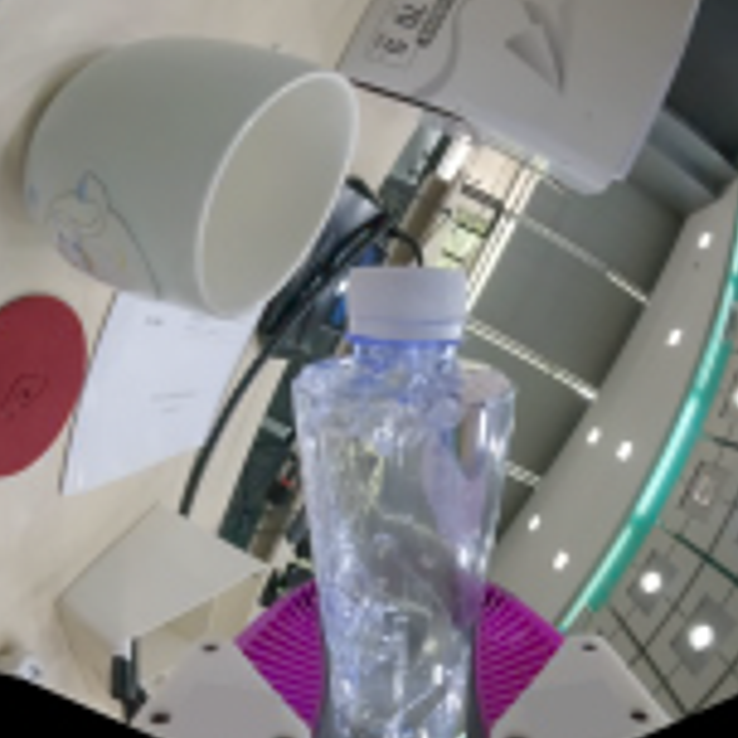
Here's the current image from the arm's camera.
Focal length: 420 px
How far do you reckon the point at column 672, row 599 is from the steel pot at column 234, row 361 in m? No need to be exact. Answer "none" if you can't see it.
none
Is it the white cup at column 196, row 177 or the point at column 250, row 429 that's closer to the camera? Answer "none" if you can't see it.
the white cup at column 196, row 177
